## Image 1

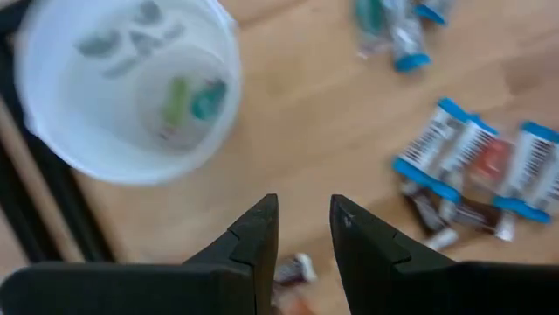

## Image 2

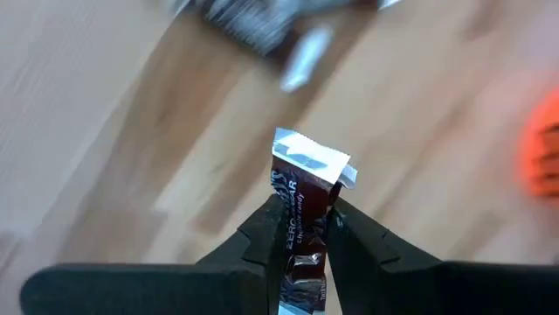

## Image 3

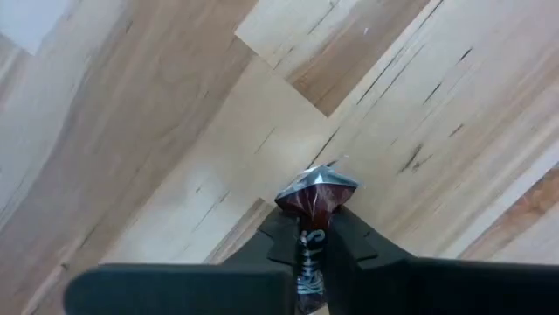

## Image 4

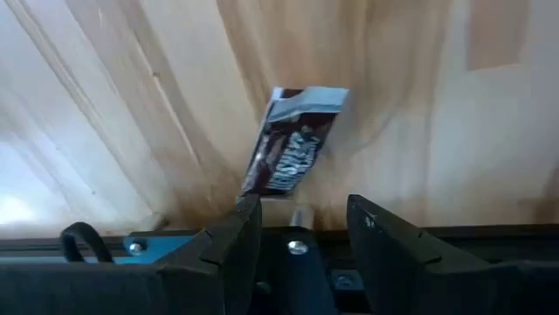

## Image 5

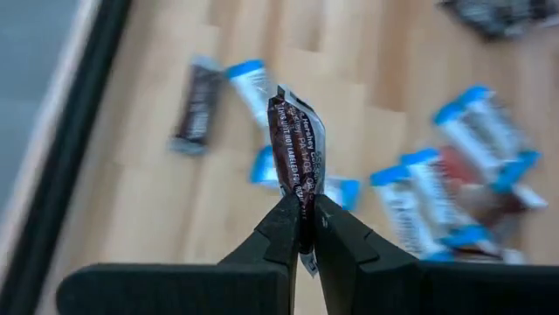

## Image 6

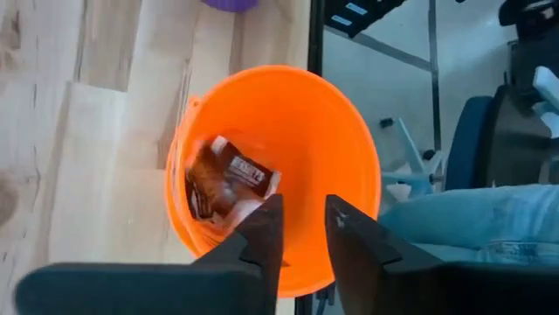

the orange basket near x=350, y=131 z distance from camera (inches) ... 8.5
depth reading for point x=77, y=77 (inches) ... 9.0
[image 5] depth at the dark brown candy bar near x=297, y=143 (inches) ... 4.3
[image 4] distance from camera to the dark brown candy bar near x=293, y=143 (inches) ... 4.9
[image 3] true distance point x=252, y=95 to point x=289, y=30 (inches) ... 1.0
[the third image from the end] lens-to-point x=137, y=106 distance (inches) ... 5.9
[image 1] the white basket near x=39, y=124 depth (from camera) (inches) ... 7.8
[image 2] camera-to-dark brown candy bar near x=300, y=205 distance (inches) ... 3.7
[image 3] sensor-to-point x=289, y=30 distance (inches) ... 3.8
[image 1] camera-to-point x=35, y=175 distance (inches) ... 12.2
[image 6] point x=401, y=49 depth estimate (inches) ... 72.0
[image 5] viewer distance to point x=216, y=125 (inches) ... 9.9
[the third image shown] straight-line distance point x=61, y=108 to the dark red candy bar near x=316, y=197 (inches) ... 3.7
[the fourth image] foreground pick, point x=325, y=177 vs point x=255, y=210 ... point x=255, y=210
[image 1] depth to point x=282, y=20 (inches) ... 11.6
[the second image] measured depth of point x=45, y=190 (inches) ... 6.0
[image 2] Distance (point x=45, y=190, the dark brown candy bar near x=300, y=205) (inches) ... 5.8
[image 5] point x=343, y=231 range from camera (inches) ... 2.9
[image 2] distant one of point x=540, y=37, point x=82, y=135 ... point x=540, y=37
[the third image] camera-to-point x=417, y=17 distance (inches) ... 3.9
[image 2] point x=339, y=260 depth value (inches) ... 3.2
